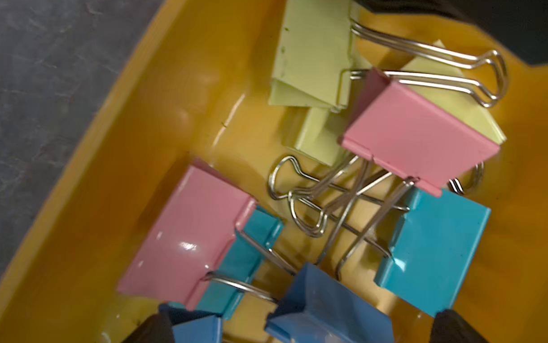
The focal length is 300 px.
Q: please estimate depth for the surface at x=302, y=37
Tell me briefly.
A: The range from the camera to the surface at x=302, y=37 is 11.4 centimeters.
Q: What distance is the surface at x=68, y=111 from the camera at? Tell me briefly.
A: Relative to the camera, the surface at x=68, y=111 sits at a depth of 16.6 centimeters.
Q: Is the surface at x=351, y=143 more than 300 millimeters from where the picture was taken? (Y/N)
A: N
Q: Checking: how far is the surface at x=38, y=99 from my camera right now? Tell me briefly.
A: The surface at x=38, y=99 lies at roughly 16.7 centimeters from the camera.
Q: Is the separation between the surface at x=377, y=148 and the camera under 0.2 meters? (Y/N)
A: Y
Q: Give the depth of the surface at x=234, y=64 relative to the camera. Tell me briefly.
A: The surface at x=234, y=64 appears at a camera distance of 13.6 centimeters.
